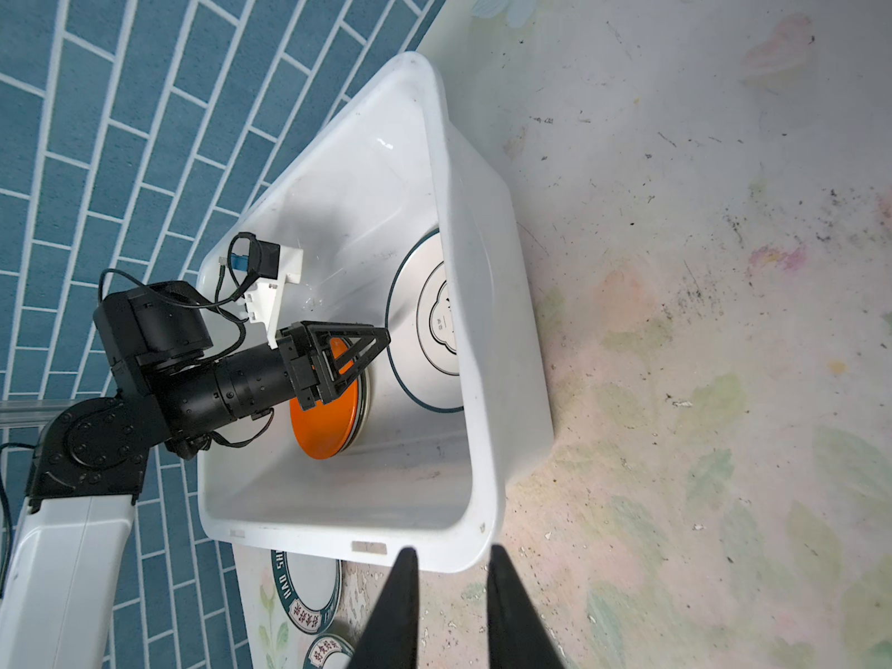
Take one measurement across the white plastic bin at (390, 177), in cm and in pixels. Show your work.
Actual size ≈ 32.1 cm
Edges: (375, 74), (375, 563)
Size in the image = 563 - 74 = 489 px
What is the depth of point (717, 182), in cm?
26.4
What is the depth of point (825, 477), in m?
0.221
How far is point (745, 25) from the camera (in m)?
0.260
